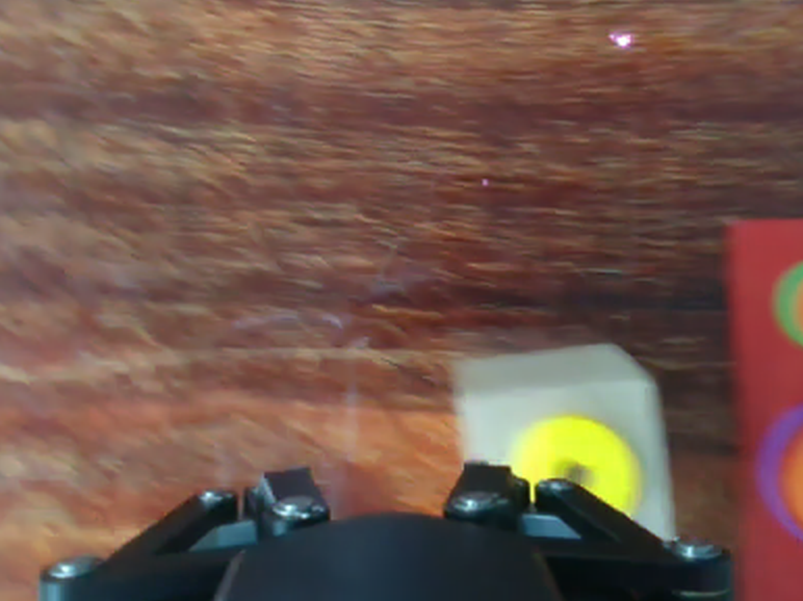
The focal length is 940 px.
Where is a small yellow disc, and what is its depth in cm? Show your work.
Pixel: (566, 448)
Opposite edges: (518, 439), (642, 476)
Apparent span = √((642 − 518)² + (476 − 439)²) = 129 px
Physical span ≈ 3.9 cm
Depth = focal length × physical span / apparent span = 940 × 3.9 / 129 = 28.4 cm
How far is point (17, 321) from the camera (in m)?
0.356
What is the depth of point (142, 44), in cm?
35.2
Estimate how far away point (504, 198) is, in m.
0.349
